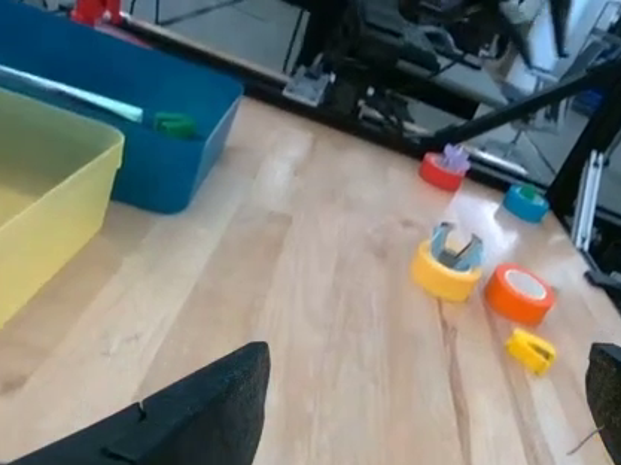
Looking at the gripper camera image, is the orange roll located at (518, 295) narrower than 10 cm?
Yes.

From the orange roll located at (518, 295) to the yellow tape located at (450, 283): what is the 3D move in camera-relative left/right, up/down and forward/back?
Left: 6.4 cm, up: 1.1 cm, back: 1.4 cm.

